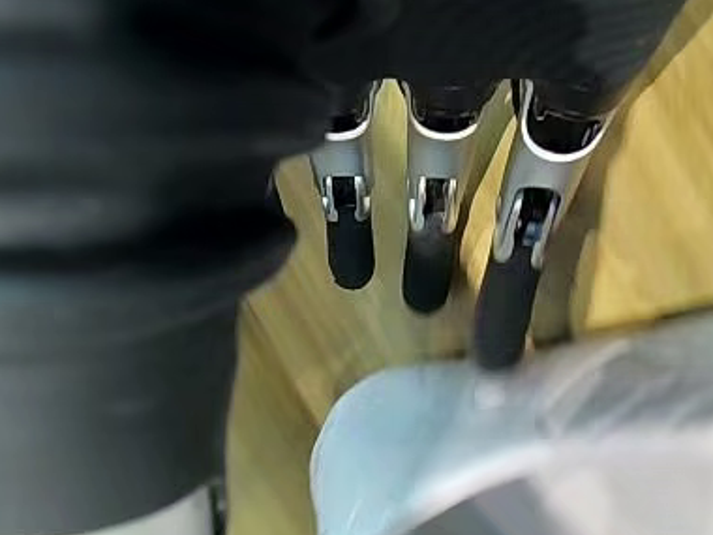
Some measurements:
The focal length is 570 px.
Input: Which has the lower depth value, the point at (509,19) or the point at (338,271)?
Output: the point at (509,19)
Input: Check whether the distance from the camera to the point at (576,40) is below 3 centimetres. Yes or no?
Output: no
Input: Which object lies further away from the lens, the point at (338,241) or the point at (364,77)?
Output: the point at (338,241)
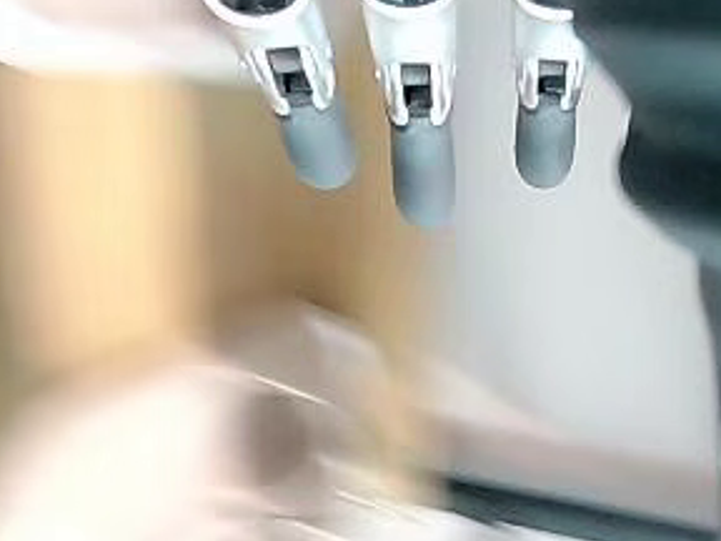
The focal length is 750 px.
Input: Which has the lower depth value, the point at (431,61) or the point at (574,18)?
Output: the point at (574,18)
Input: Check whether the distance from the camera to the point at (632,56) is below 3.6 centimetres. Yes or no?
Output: no
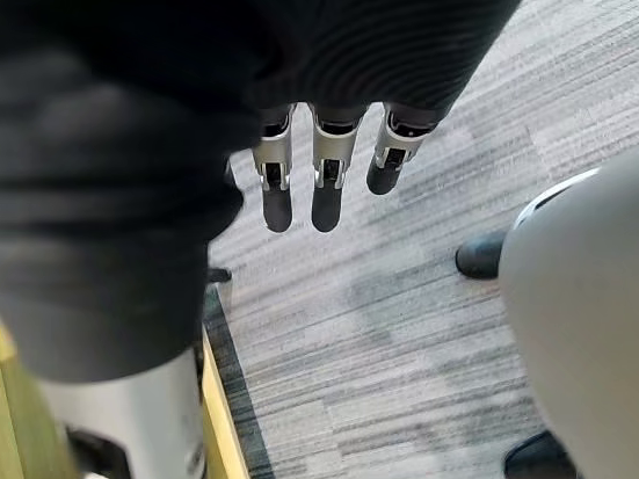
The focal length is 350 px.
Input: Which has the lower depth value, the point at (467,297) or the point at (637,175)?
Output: the point at (637,175)
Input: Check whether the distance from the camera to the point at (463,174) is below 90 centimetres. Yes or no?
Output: yes
